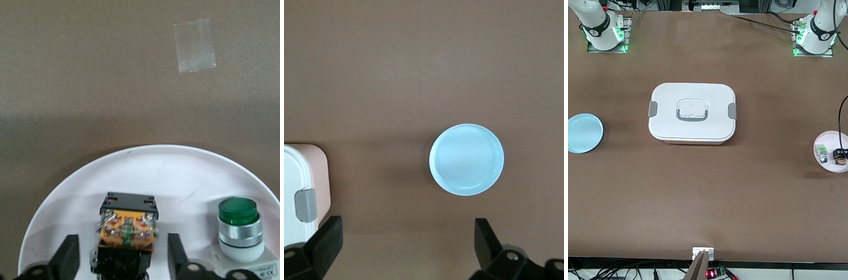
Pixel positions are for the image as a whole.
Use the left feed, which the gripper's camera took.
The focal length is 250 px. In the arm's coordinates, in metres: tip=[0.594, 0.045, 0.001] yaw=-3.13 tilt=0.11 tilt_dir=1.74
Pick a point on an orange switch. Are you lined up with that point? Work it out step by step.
Orange switch: pixel (128, 236)
Where the gripper would land: (123, 246)
Offset right in the image ≈ 0.004 m
Offset up in the image ≈ 0.017 m
Image right, in the arm's axes = (cos(yaw), sin(yaw)) = (cos(-3.13), sin(-3.13)) = (-1.000, -0.012)
Image up, in the arm's axes = (-sin(yaw), cos(yaw)) = (0.012, -1.000)
Move = offset right * image right + offset up * image up = 0.004 * (-1.000, -0.012) + 0.017 * (0.012, -1.000) = (-0.004, -0.017) m
Target = tip + move = (0.594, 0.045) + (-0.004, -0.017) = (0.590, 0.028) m
Distance to move = sqrt((-0.004)^2 + (-0.017)^2) = 0.017 m
Lined up (within 0.02 m)? 0.017 < 0.02, so yes
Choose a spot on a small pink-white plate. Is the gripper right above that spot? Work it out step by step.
Small pink-white plate: pixel (181, 172)
Where the gripper would land: (123, 246)
Offset right in the image ≈ 0.039 m
Offset up in the image ≈ 0.049 m
Image right, in the arm's axes = (cos(yaw), sin(yaw)) = (cos(-3.13), sin(-3.13)) = (-1.000, -0.012)
Image up, in the arm's axes = (-sin(yaw), cos(yaw)) = (0.012, -1.000)
Move = offset right * image right + offset up * image up = 0.039 * (-1.000, -0.012) + 0.049 * (0.012, -1.000) = (-0.038, -0.049) m
Target = tip + move = (0.594, 0.045) + (-0.038, -0.049) = (0.556, -0.004) m
Distance to move = sqrt((-0.038)^2 + (-0.049)^2) = 0.062 m
Lined up (within 0.02 m)? 0.062 >= 0.02, so no
